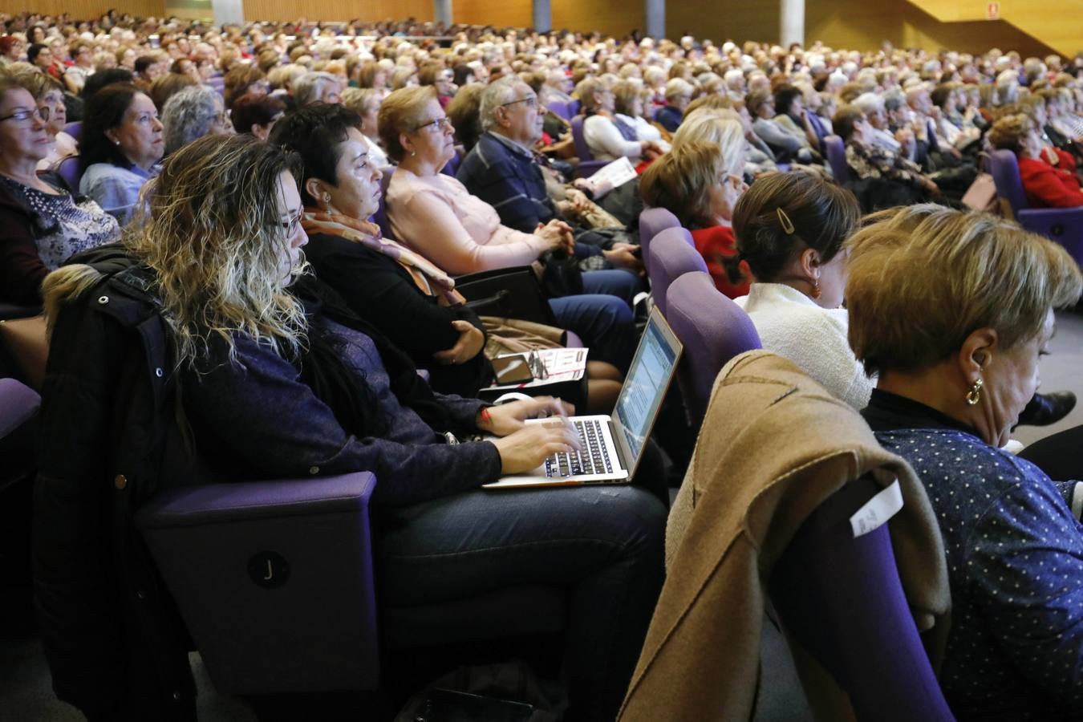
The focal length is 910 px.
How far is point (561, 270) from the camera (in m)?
3.277
